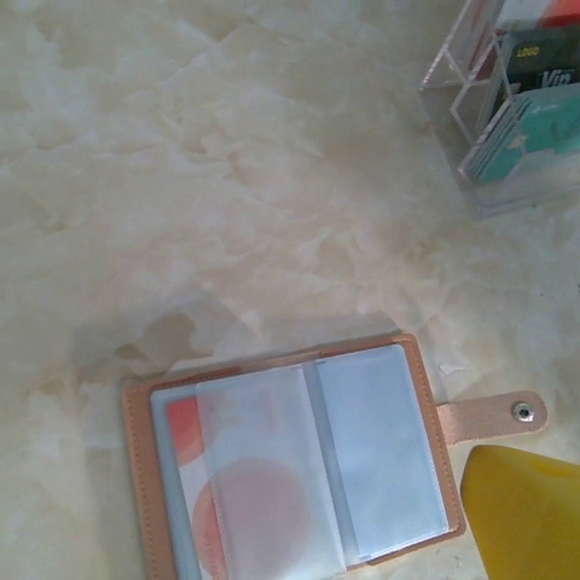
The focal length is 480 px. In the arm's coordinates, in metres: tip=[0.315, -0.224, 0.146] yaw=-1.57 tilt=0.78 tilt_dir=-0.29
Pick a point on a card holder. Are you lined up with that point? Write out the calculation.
Card holder: at (140, 485)
Where the gripper would land, going straight down: (147, 447)
Gap right in the picture ~ -0.001 m
Gap up in the picture ~ -0.016 m
Picture right, in the arm's axes = (cos(yaw), sin(yaw)) = (cos(-1.57), sin(-1.57)) = (0.001, -1.000)
Picture up, in the arm's axes = (-sin(yaw), cos(yaw)) = (1.000, 0.001)
Move = gap right * picture right + gap up * picture up = -0.001 * (0.001, -1.000) + (-0.016) * (1.000, 0.001) = (-0.016, 0.001) m
Goal = tip + move = (0.315, -0.224) + (-0.016, 0.001) = (0.299, -0.223) m
Length of the move = sqrt((-0.016)**2 + 0.001**2) = 0.016 m
Lined up (within 0.02 m)? 0.016 < 0.02, so yes
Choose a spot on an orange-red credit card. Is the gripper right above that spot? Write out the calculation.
Orange-red credit card: at (249, 514)
Where the gripper would land, going straight down: (147, 447)
Gap right in the picture ~ 0.046 m
Gap up in the picture ~ -0.028 m
Picture right, in the arm's axes = (cos(yaw), sin(yaw)) = (cos(-1.57), sin(-1.57)) = (0.001, -1.000)
Picture up, in the arm's axes = (-sin(yaw), cos(yaw)) = (1.000, 0.001)
Move = gap right * picture right + gap up * picture up = 0.046 * (0.001, -1.000) + (-0.028) * (1.000, 0.001) = (-0.028, -0.046) m
Goal = tip + move = (0.315, -0.224) + (-0.028, -0.046) = (0.287, -0.270) m
Length of the move = sqrt((-0.028)**2 + (-0.046)**2) = 0.054 m
Lined up (within 0.02 m)? 0.054 >= 0.02, so no
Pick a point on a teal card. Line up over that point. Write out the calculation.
Teal card: at (545, 133)
Where the gripper would land, going straight down: (147, 447)
Gap right in the picture ~ 0.219 m
Gap up in the picture ~ 0.177 m
Picture right, in the arm's axes = (cos(yaw), sin(yaw)) = (cos(-1.57), sin(-1.57)) = (0.001, -1.000)
Picture up, in the arm's axes = (-sin(yaw), cos(yaw)) = (1.000, 0.001)
Move = gap right * picture right + gap up * picture up = 0.219 * (0.001, -1.000) + 0.177 * (1.000, 0.001) = (0.177, -0.219) m
Goal = tip + move = (0.315, -0.224) + (0.177, -0.219) = (0.492, -0.443) m
Length of the move = sqrt(0.177**2 + (-0.219)**2) = 0.282 m
Lined up already (within 0.02 m)? 0.282 >= 0.02, so no
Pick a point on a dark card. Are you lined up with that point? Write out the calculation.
Dark card: at (556, 61)
Where the gripper would land, going straight down: (147, 447)
Gap right in the picture ~ 0.216 m
Gap up in the picture ~ 0.213 m
Picture right, in the arm's axes = (cos(yaw), sin(yaw)) = (cos(-1.57), sin(-1.57)) = (0.001, -1.000)
Picture up, in the arm's axes = (-sin(yaw), cos(yaw)) = (1.000, 0.001)
Move = gap right * picture right + gap up * picture up = 0.216 * (0.001, -1.000) + 0.213 * (1.000, 0.001) = (0.213, -0.216) m
Goal = tip + move = (0.315, -0.224) + (0.213, -0.216) = (0.528, -0.440) m
Length of the move = sqrt(0.213**2 + (-0.216)**2) = 0.303 m
Lined up (within 0.02 m)? 0.303 >= 0.02, so no
